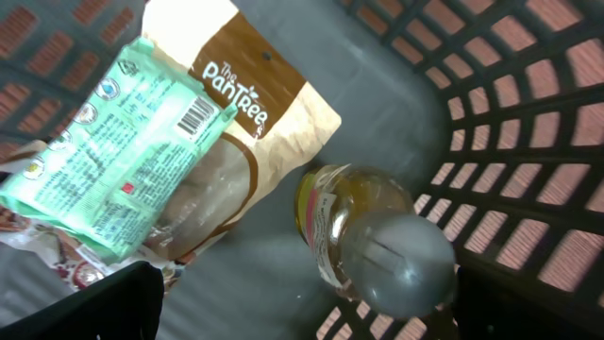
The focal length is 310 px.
What lateral correction lines the TCP up with the snack packet seen at x=95, y=187, in centimeters? Leave out the unit. Positive means right.
-11.6
How far away along the pointing direction is the snack packet seen at x=95, y=187 from the gripper fingertips, in centimeters? Leave out the unit.
7.8
